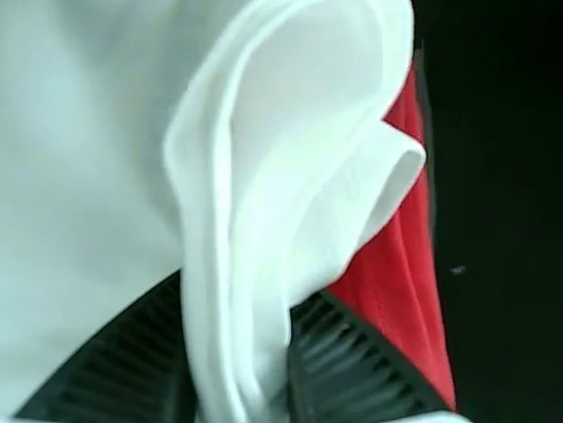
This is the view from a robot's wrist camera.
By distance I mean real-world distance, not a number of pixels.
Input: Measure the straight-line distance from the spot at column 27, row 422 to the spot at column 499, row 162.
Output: The vector from the spot at column 27, row 422 to the spot at column 499, row 162 has a length of 29 centimeters.
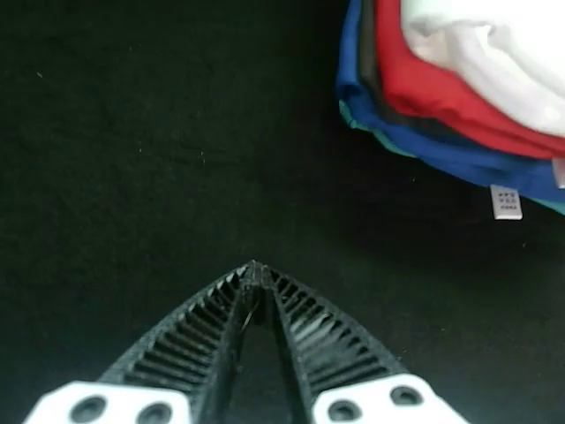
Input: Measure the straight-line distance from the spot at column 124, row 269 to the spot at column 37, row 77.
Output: The vector from the spot at column 124, row 269 to the spot at column 37, row 77 has a length of 11 centimeters.
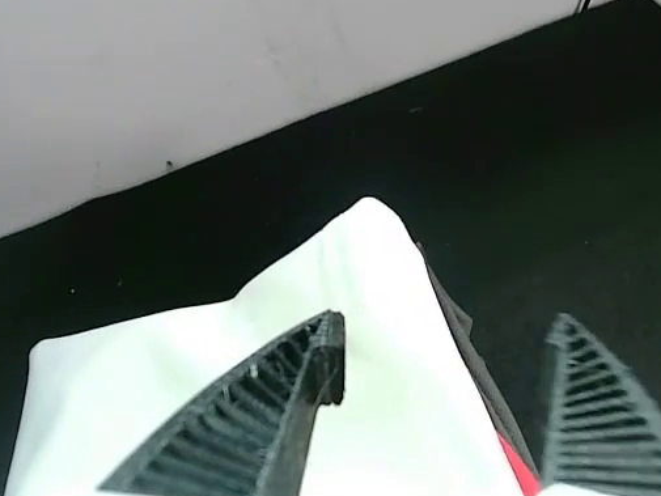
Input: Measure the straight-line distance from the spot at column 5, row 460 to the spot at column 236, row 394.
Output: The vector from the spot at column 5, row 460 to the spot at column 236, row 394 has a length of 25 centimeters.
